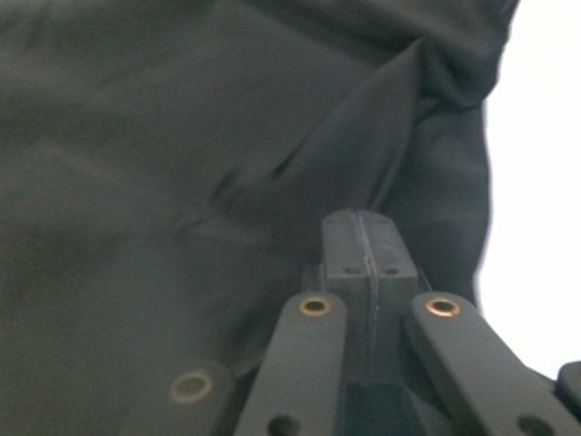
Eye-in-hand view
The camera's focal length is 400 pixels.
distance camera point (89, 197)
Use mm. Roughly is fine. About 182 mm
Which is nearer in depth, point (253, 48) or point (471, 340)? Point (471, 340)
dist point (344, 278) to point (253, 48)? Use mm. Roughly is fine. About 153 mm
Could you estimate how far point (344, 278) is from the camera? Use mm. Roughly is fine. About 80 mm
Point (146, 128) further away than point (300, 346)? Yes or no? Yes
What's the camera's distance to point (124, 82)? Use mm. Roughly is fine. About 206 mm
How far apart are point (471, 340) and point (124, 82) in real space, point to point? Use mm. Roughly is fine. About 204 mm
